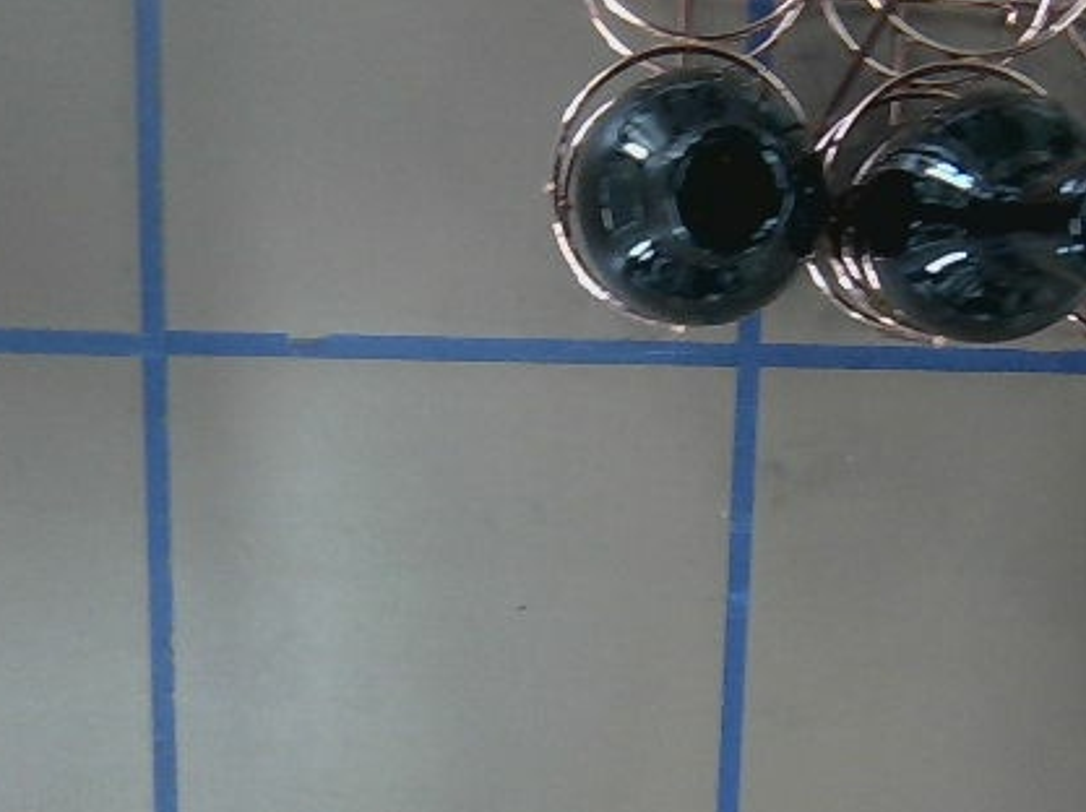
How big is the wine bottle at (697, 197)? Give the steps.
Physical size ≈ 7.0 cm
Edge pixels: (697, 68), (697, 324)
Size in the image = 324 − 68 = 256 px
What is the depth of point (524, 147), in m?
0.483
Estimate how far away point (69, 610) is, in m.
0.505
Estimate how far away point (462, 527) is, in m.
0.505
